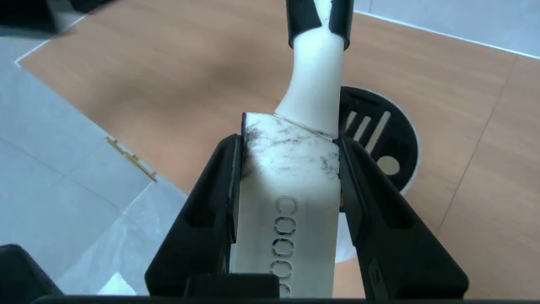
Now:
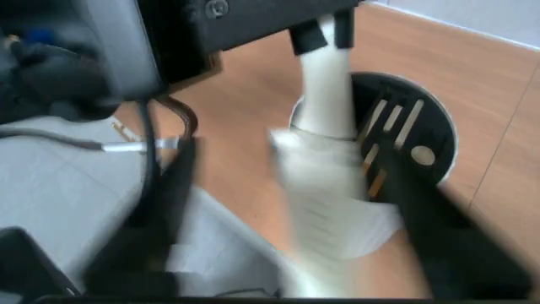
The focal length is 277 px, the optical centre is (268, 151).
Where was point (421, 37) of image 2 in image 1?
[402, 43]
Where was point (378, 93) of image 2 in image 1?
[348, 105]
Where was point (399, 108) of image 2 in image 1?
[368, 119]
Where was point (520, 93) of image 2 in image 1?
[496, 95]
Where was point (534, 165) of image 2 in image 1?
[509, 166]
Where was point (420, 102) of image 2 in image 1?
[387, 114]
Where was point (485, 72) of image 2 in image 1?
[463, 75]
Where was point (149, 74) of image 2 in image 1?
moved
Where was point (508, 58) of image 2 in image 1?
[485, 62]
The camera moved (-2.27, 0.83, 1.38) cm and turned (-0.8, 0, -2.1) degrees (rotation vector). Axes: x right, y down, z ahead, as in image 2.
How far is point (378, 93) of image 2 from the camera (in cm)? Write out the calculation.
Same point in image 1: (348, 105)
Lens distortion: small
Without the rotation = (348, 105) rotated by (0.8, 0, 2.1) degrees = (350, 104)
Parallax in x = 350 - 378 = -28 px
Pixels from centre = 350 - 268 = 82 px
Depth = (focal length * move right - pixels from centre * move ahead) / parallax = (277 * (-2.27) - 82 * 1.38) / (-28) = (-628.79 - 113.16) / (-28) = -741.95 / (-28) = 26.5 cm
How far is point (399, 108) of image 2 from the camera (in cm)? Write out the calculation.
Same point in image 1: (368, 119)
Lens distortion: small
Without the rotation = (368, 119) rotated by (0.8, 0, 2.1) degrees = (369, 119)
Parallax in x = 369 - 399 = -30 px
Pixels from centre = 369 - 268 = 101 px
Depth = (focal length * move right - pixels from centre * move ahead) / parallax = (277 * (-2.27) - 101 * 1.38) / (-30) = (-628.79 - 139.38) / (-30) = -768.17 / (-30) = 25.6 cm
